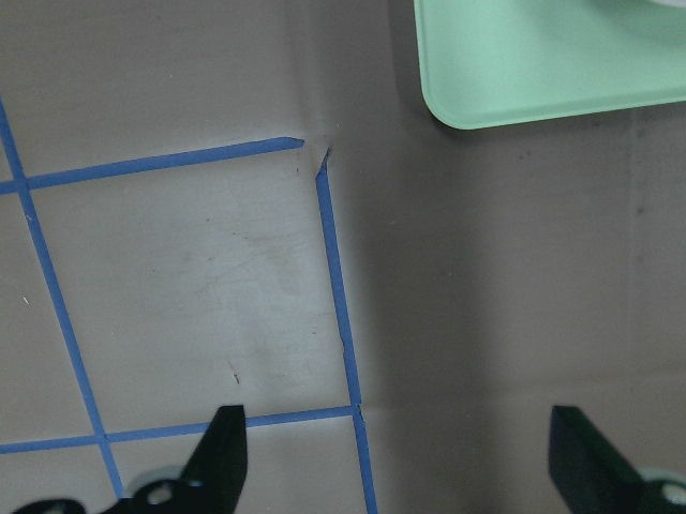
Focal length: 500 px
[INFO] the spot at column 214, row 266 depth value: 418 millimetres
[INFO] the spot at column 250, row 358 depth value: 439 millimetres
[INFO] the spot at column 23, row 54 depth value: 380 millimetres
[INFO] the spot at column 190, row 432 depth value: 459 millimetres
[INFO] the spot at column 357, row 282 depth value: 419 millimetres
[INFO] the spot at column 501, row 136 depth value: 386 millimetres
